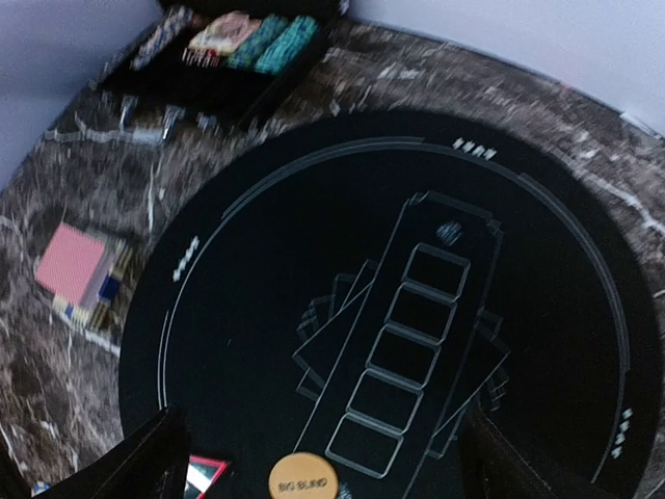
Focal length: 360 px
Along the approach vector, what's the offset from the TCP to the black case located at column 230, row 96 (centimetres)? 33.2
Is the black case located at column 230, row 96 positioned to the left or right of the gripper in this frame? left
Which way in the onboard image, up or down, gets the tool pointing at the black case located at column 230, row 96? up
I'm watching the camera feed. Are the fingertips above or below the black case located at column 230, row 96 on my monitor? below
